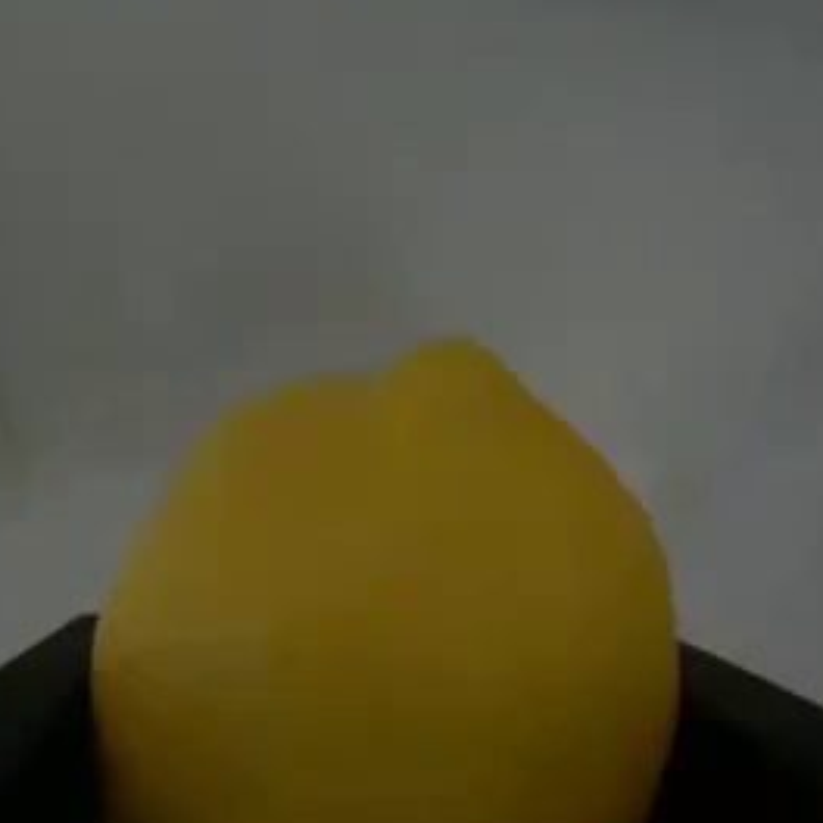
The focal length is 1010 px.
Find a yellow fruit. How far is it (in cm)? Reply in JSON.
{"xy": [388, 637], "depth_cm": 7.6}
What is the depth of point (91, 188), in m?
0.249
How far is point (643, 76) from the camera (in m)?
0.245
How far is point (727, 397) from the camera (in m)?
0.257
